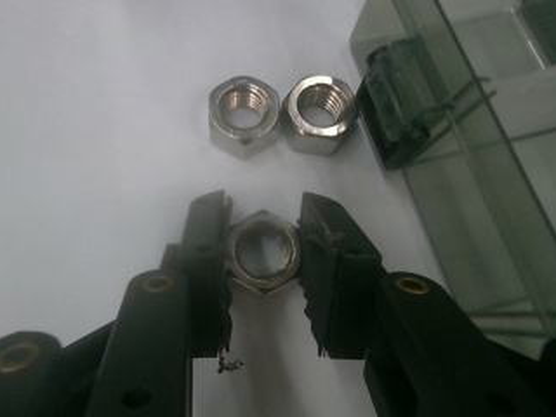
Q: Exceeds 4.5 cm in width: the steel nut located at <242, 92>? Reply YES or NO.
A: NO
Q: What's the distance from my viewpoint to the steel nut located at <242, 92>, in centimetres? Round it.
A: Approx. 12 cm
